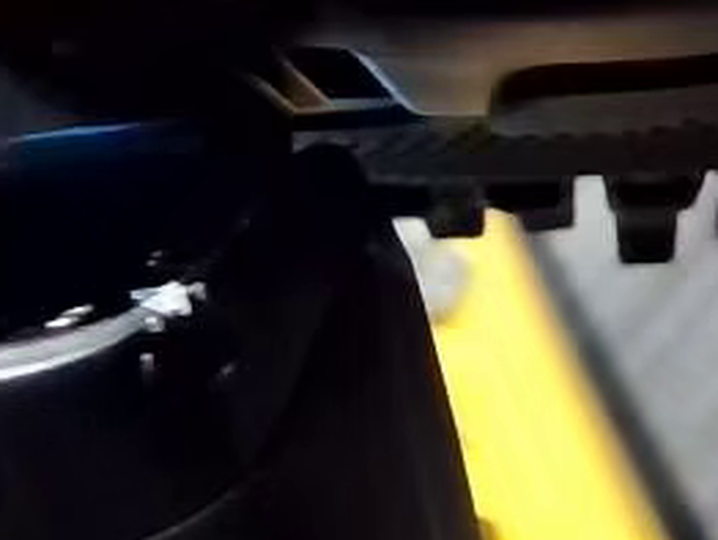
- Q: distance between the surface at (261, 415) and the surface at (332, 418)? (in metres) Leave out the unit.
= 0.007
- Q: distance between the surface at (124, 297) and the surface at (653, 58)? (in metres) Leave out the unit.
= 0.042
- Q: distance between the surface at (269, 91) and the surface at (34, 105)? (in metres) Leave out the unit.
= 0.016
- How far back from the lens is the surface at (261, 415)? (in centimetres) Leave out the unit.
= 5.7
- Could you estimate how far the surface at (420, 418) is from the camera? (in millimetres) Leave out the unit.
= 71
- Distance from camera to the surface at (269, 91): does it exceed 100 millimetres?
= No.
